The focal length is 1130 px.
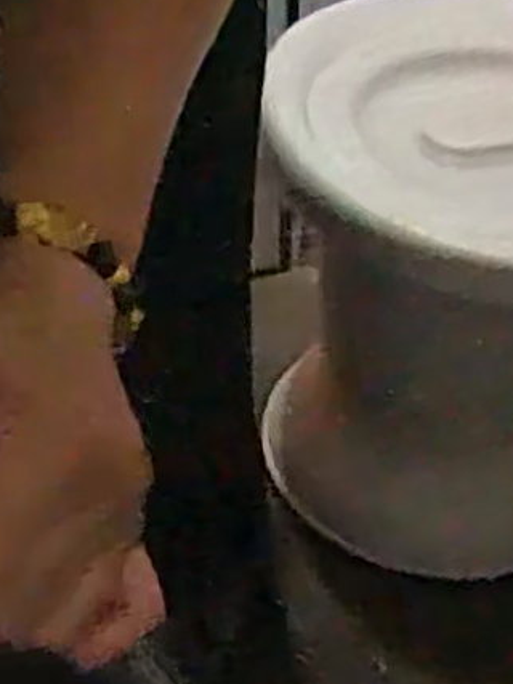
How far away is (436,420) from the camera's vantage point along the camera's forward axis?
814 mm

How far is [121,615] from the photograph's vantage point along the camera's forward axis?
304mm

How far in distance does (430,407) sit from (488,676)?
196 mm

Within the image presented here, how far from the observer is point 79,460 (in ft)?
0.941

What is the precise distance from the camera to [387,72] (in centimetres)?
73.3

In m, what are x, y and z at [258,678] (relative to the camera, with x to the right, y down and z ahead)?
(0.002, 0.235, 0.770)

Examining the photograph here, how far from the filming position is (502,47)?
76.8 centimetres

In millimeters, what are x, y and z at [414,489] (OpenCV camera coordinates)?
(115, 108, 812)

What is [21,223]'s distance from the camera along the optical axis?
0.320 m

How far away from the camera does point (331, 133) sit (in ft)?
2.300

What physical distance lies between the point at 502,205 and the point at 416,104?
0.089 meters

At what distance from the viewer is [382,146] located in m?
0.689

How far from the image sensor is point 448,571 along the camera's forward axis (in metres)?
0.804

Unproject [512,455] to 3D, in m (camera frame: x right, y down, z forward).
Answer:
(0.185, 0.082, 0.800)
